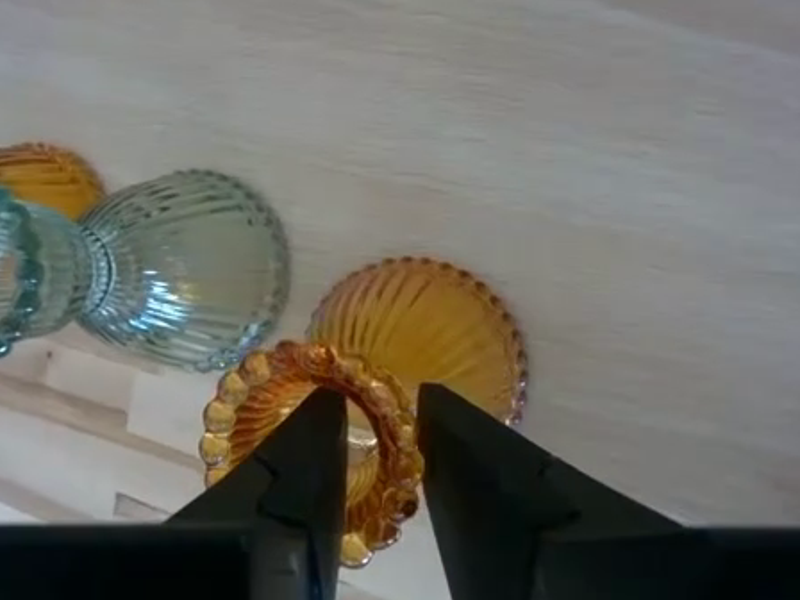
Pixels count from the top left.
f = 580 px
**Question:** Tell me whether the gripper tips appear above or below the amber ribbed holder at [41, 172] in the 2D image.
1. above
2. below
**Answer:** 2.

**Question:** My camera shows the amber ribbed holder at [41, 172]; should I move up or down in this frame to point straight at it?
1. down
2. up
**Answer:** 2.

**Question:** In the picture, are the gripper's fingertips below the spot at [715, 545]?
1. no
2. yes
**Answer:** 1.

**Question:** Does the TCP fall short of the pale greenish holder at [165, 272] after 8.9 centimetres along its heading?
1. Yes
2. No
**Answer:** 2.

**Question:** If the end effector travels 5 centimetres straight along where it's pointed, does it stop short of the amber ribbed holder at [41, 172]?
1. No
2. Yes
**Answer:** 2.

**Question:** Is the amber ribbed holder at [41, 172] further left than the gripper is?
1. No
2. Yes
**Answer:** 2.

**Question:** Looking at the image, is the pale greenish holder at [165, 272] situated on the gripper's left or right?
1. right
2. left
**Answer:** 2.

